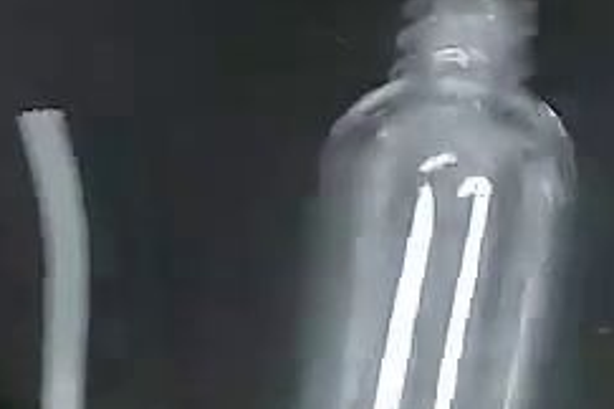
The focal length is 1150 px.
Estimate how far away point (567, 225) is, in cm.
23.4
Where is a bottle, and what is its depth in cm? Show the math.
Position in the image: (445, 172)
Opposite edges: (308, 307), (546, 337)
Span in pixels = sqrt((546 - 308)**2 + (337 - 307)**2) = 240 px
Physical span ~ 4.9 cm
Depth = focal length * physical span / span in pixels = 1150 * 4.9 / 240 = 23.5 cm
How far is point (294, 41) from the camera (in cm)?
23.0
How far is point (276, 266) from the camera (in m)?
0.231
